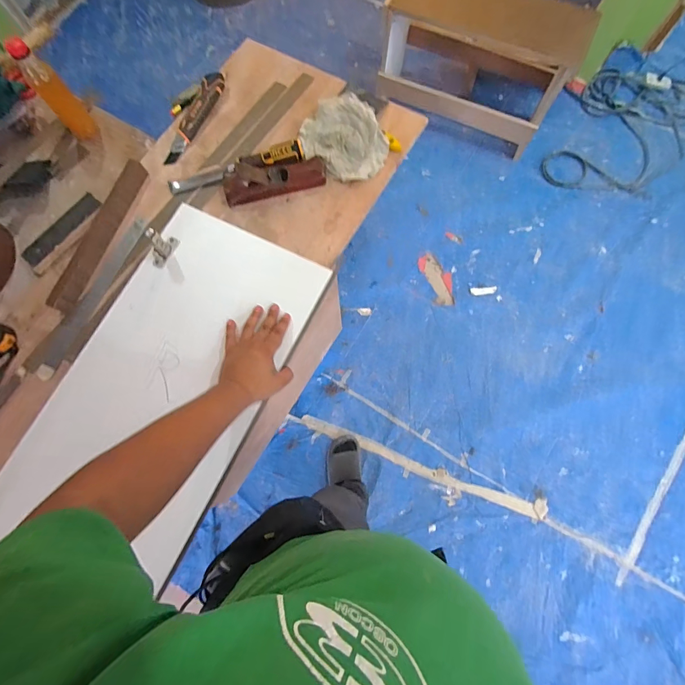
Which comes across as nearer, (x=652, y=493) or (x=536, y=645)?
(x=536, y=645)

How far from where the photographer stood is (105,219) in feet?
2.222

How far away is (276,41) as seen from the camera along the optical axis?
5.807 feet

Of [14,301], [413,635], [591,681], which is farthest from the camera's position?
[591,681]

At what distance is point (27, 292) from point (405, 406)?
1105 millimetres

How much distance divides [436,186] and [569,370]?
3.014 ft

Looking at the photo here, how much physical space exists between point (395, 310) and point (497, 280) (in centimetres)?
43.2

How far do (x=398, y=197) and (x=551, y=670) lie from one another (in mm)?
1698

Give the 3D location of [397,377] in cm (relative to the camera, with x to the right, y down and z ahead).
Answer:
(20.9, 13.2, 136.4)

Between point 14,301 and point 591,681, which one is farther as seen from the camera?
point 591,681

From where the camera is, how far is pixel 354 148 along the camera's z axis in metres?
0.707

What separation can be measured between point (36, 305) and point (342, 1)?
84.09 inches

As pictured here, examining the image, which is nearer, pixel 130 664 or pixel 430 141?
pixel 130 664

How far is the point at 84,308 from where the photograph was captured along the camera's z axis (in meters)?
0.660

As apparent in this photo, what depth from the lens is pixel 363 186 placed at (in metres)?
0.705

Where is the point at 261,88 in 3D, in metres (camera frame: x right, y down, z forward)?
(-0.172, -0.535, 0.766)

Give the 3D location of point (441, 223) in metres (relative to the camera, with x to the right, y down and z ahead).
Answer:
(0.415, -0.497, 1.515)

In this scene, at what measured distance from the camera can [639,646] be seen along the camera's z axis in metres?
1.115

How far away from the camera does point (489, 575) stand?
1.174 metres

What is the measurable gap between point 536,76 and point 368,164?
1.381 m

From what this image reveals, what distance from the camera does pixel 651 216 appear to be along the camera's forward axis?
148.1cm

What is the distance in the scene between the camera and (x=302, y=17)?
1828 millimetres

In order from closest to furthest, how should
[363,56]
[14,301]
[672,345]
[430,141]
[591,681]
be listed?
1. [14,301]
2. [591,681]
3. [672,345]
4. [430,141]
5. [363,56]
